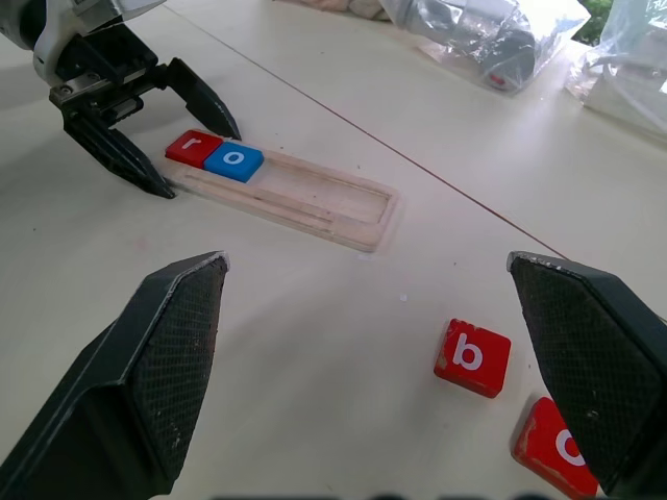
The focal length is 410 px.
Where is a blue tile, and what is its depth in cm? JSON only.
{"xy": [235, 161], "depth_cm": 26.8}
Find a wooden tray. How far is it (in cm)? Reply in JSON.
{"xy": [339, 207], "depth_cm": 26.2}
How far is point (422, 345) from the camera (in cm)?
20.7
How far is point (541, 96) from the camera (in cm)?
41.4
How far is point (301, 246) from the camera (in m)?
0.251
